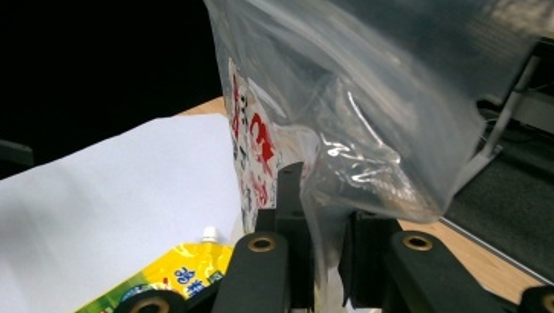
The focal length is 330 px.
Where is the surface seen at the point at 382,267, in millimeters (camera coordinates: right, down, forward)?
(25, 26, 75)

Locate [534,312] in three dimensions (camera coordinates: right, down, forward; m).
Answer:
(0.042, 0.025, 0.051)

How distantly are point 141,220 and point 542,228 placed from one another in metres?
1.485

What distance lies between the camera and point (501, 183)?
1.445m

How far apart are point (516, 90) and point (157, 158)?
1440mm

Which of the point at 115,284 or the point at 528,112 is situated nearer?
the point at 115,284

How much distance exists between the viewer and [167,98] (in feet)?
4.242

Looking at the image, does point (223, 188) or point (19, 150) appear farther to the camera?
point (223, 188)

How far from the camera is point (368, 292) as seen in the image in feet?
0.254

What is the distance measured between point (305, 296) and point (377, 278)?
1.8cm

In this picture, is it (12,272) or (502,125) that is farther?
(502,125)

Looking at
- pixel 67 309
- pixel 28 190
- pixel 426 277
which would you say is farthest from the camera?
pixel 28 190

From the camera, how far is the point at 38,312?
0.373m

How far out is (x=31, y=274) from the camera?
410mm

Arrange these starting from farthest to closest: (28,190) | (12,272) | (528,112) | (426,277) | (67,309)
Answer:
(528,112) > (28,190) > (12,272) > (67,309) > (426,277)

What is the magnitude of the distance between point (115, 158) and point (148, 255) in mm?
227

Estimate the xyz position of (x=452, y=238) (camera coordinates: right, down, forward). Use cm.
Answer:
(24.9, 11.7, 45.4)

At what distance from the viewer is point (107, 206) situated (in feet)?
1.624

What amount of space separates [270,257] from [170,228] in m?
0.430

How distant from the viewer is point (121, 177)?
54.3 cm

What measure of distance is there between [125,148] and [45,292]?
27.2 cm

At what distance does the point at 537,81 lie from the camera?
1.465 meters

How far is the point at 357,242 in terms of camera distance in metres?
0.077
